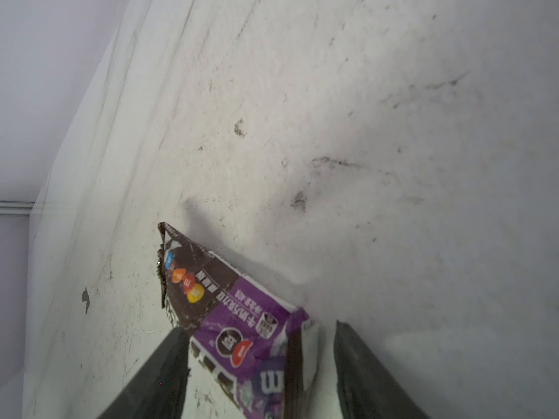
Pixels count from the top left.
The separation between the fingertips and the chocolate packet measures 0.013 meters.
